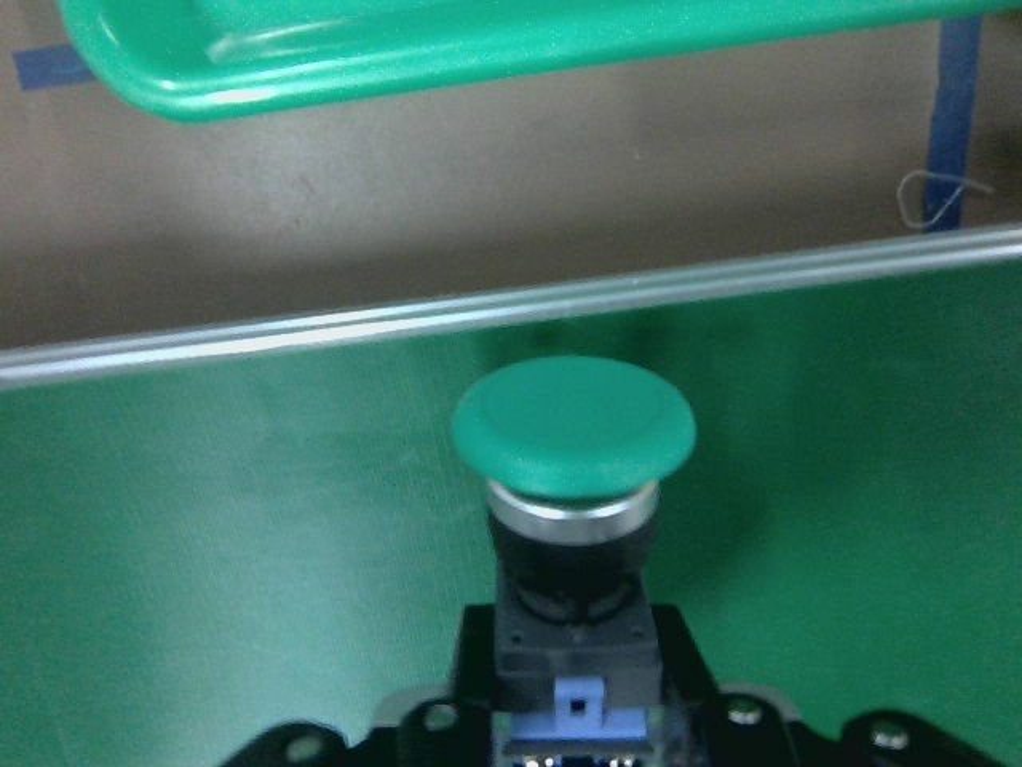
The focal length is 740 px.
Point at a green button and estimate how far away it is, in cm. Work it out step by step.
Location: (554, 427)
Endpoints: (454, 428), (695, 428)
Size in the image = 695 − 454 = 241 px
Actual size ≈ 4.3 cm
Distance = focal length × actual size ÷ size in the image = 740 × 4.3 ÷ 241 = 13.2 cm
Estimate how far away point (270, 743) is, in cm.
10.5
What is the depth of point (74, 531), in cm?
17.1
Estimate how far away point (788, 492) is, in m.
0.156
